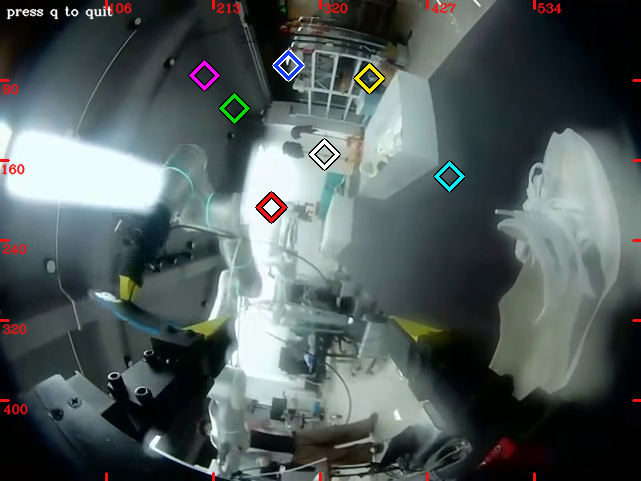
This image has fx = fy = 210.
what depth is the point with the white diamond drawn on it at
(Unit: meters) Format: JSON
{"estimate_m": 4.72}
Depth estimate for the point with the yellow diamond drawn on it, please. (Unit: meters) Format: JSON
{"estimate_m": 2.73}
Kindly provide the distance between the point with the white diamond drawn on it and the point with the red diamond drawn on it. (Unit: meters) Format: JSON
{"estimate_m": 3.45}
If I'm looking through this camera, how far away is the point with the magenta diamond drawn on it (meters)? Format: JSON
{"estimate_m": 2.40}
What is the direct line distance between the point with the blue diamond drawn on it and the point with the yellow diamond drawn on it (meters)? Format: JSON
{"estimate_m": 2.95}
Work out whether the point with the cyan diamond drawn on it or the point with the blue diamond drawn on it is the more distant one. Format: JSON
{"estimate": "point with the blue diamond drawn on it"}
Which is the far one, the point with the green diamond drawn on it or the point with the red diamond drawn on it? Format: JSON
{"estimate": "point with the green diamond drawn on it"}
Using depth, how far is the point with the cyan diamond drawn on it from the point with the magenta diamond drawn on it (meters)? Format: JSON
{"estimate_m": 4.00}
